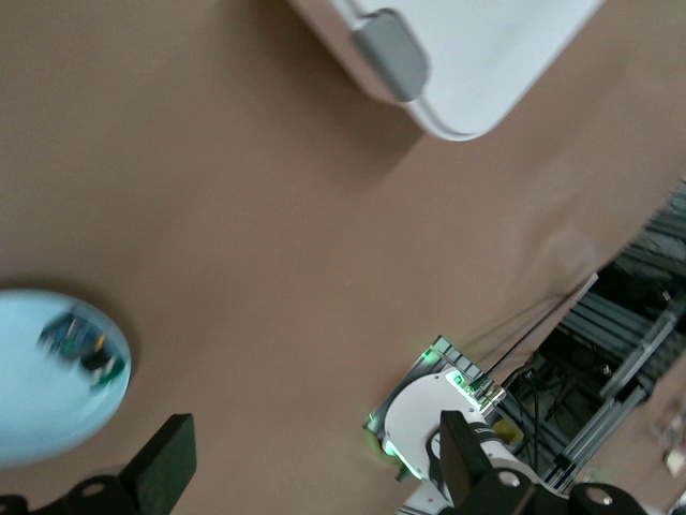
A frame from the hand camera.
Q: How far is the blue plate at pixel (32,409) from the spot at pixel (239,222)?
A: About 28.8 cm
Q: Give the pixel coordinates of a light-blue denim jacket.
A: I don't see a light-blue denim jacket.
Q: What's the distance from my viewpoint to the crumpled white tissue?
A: This photo doesn't show any crumpled white tissue.
